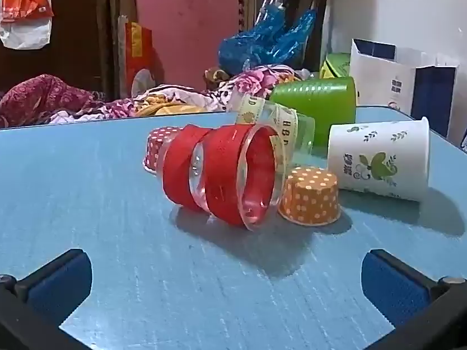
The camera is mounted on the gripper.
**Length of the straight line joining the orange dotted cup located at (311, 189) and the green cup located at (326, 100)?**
around 14.3 centimeters

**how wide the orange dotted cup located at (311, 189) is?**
around 4.0 centimeters

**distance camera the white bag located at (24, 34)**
around 219.7 centimeters

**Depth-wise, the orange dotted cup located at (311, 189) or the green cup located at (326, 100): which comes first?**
the orange dotted cup

